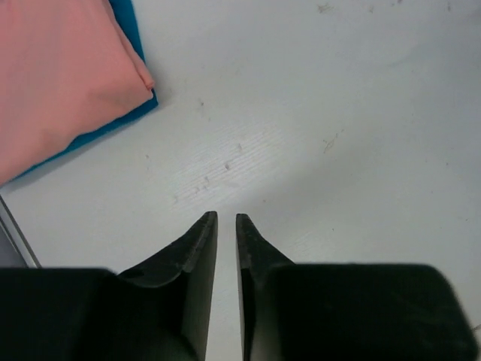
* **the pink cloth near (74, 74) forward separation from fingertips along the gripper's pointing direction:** 19.4 cm
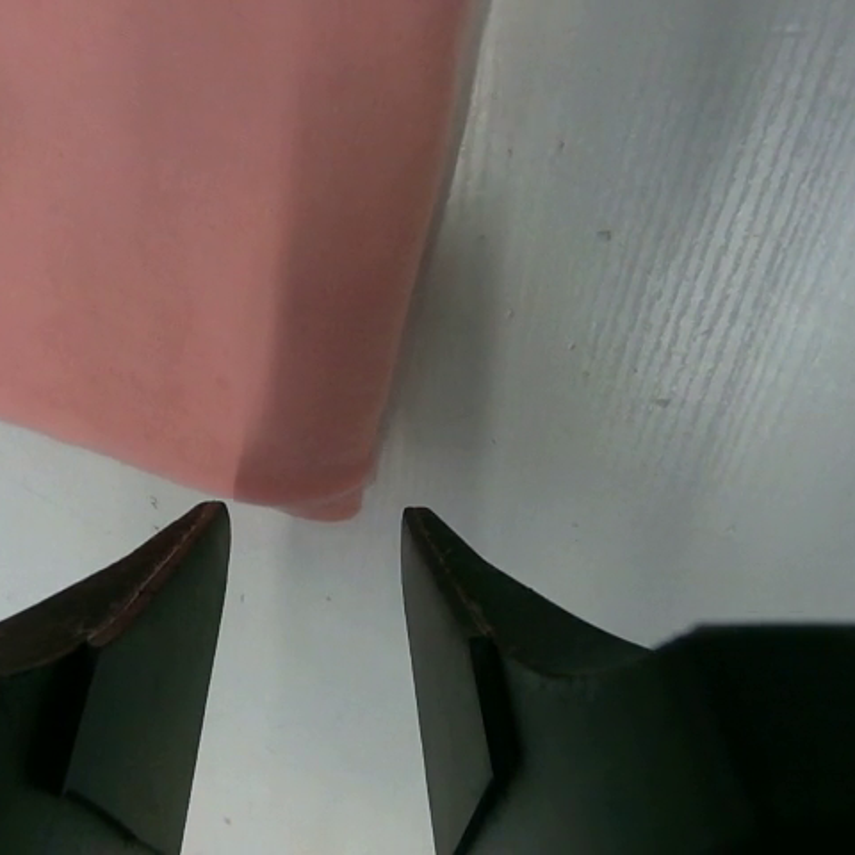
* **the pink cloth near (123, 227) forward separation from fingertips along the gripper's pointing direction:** 5.4 cm
